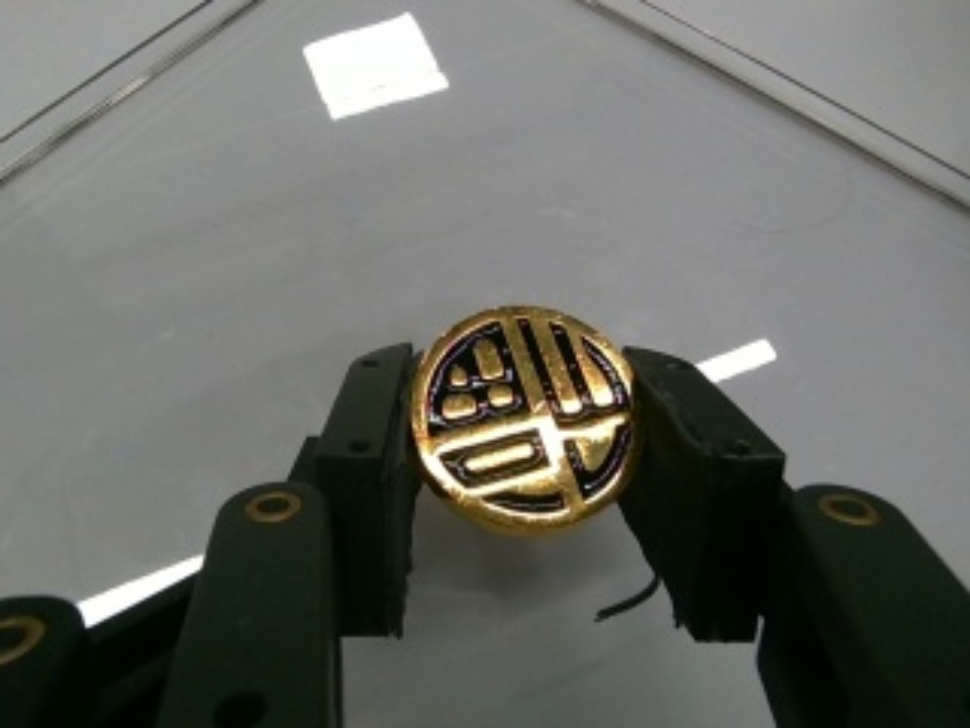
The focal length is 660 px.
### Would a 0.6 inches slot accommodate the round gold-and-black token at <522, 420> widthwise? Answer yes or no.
no

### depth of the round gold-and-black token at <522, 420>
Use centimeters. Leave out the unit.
7.8

